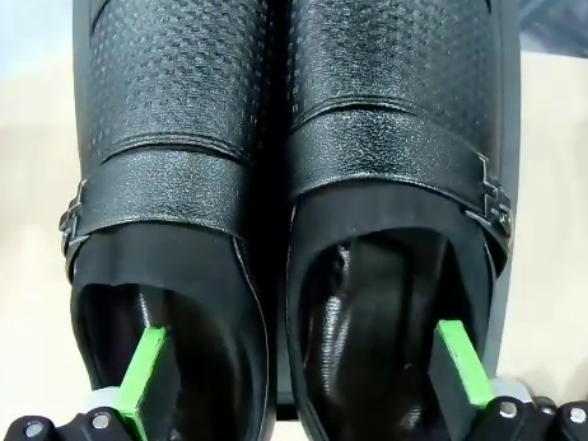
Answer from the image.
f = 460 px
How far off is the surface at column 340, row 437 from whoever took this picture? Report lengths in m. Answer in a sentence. The distance from the camera to the surface at column 340, row 437 is 0.140 m.
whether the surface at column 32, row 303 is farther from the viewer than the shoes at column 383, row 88 yes
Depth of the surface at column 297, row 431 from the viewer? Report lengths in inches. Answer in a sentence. The surface at column 297, row 431 lies at roughly 11.7 in from the camera.
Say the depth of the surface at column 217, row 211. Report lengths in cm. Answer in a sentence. The depth of the surface at column 217, row 211 is 12.1 cm.
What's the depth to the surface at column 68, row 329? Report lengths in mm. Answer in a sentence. Looking through the camera, the surface at column 68, row 329 is about 305 mm away.
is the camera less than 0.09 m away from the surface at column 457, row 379 no
